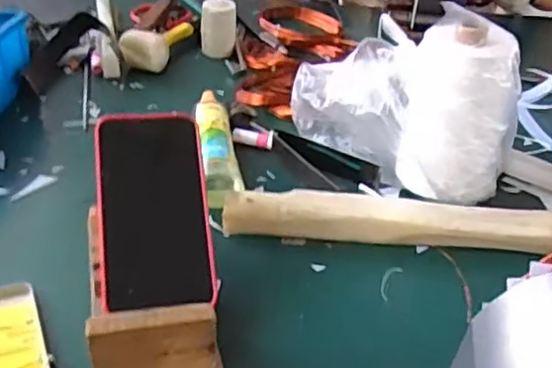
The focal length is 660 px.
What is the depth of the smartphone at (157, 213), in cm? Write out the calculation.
Edge pixels: (143, 113), (161, 307)
True size across the line of sight ≈ 14.9 cm
Apparent size = √((161 - 143)² + (307 - 113)²) = 195 px
Distance = focal length × true size / apparent size = 660 × 14.9 / 195 = 50.4 cm
